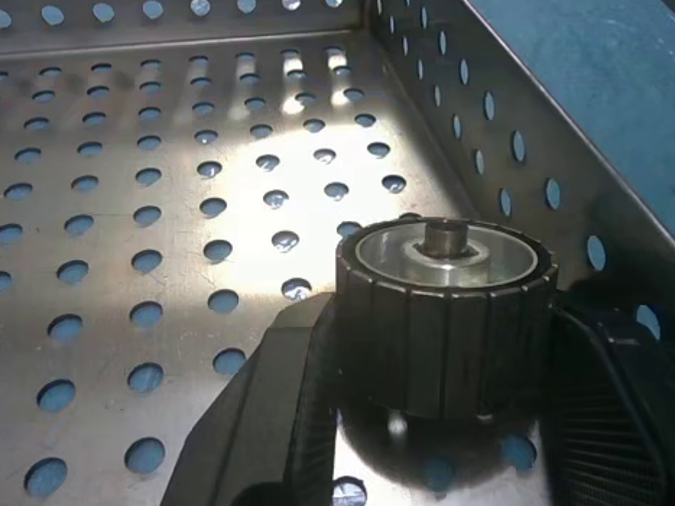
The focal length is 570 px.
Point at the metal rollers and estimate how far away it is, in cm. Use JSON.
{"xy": [444, 312], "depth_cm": 9.0}
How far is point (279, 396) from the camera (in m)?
0.071
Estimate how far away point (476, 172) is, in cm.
15.3
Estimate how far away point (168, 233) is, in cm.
14.3
